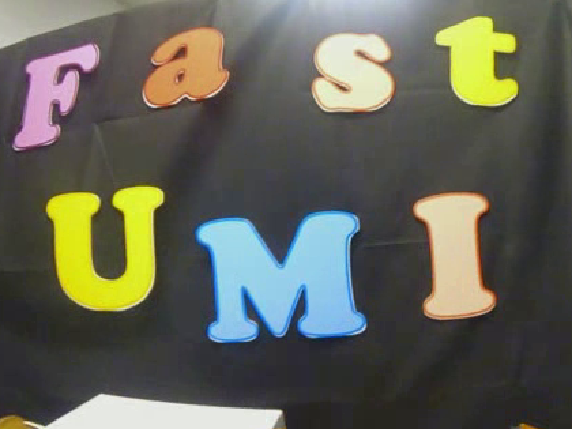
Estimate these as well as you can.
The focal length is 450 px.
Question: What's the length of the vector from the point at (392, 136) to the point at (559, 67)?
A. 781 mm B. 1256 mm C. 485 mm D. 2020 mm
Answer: C.

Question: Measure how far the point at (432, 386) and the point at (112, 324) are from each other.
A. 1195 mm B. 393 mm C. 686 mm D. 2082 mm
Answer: C.

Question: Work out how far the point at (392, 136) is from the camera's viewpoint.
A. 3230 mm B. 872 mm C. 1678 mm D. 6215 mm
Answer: B.

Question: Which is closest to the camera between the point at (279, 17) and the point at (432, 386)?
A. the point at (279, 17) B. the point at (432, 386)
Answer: B.

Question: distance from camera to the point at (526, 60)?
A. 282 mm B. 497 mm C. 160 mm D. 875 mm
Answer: D.

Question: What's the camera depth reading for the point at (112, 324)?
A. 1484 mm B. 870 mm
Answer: B.

